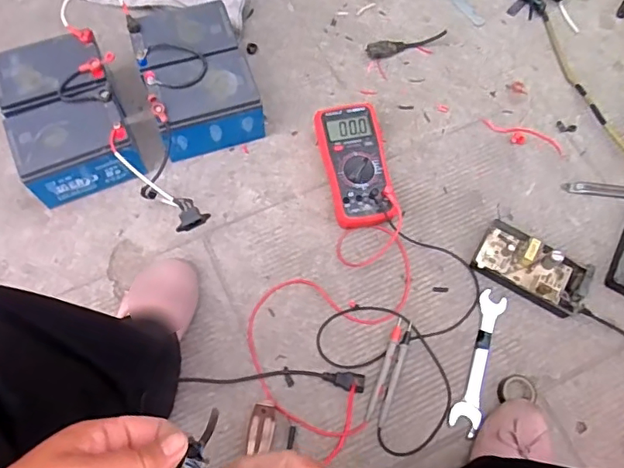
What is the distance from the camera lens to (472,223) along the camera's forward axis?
2.552ft

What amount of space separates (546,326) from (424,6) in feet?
1.92

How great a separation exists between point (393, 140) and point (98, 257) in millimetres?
475

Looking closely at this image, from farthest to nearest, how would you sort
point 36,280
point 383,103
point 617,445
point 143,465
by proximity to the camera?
point 383,103
point 36,280
point 617,445
point 143,465

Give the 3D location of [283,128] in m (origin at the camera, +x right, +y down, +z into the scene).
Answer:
(-0.046, -0.169, 0.840)

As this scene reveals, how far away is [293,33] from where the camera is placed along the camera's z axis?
0.91 meters

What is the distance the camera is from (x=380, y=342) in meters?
0.71

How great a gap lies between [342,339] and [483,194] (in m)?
0.31

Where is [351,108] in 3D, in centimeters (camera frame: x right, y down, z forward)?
(6.0, -19.0, 79.4)

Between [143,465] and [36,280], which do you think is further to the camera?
[36,280]

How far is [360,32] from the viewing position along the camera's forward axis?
0.91 meters

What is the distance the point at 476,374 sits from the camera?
69.7 centimetres

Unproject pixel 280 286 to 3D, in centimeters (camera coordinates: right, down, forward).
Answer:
(-4.4, 7.4, 74.0)

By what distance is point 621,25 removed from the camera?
93.6 centimetres

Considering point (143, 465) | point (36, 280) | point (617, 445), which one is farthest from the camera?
point (36, 280)

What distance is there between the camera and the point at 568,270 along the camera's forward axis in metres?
0.73

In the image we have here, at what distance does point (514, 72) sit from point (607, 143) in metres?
0.19

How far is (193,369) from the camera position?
2.260 feet

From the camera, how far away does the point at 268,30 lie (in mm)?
916

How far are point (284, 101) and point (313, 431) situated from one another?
506mm

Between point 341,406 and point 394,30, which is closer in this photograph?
point 341,406

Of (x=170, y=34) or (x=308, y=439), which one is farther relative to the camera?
(x=170, y=34)

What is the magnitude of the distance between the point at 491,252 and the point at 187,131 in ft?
1.53
